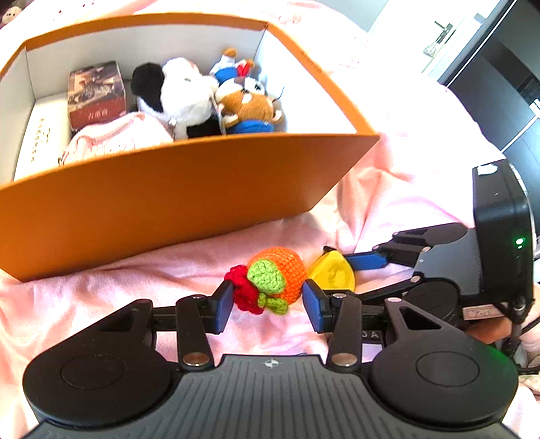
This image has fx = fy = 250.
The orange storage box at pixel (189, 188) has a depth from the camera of 5.2 inches.
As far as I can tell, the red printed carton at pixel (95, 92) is 6.5 inches from the camera.
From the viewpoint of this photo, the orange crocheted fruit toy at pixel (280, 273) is 5.6 inches away.
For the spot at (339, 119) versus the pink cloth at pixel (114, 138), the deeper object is the spot at (339, 119).
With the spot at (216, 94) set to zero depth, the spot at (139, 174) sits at -5.1 inches.
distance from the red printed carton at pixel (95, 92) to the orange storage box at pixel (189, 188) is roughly 6.1 inches
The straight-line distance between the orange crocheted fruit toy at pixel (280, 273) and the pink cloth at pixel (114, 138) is 5.9 inches.
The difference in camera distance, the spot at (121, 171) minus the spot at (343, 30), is -30.2 inches.
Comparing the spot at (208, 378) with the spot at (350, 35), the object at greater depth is the spot at (350, 35).
